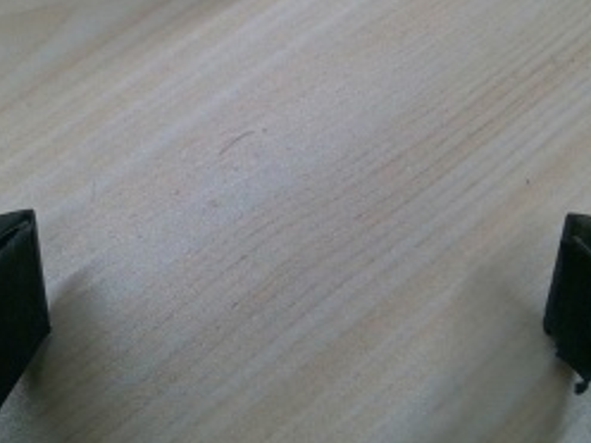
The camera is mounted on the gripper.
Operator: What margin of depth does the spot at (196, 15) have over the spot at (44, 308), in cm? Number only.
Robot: 3.8
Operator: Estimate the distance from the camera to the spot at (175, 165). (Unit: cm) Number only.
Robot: 10.8
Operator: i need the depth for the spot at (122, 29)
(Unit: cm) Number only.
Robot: 12.3
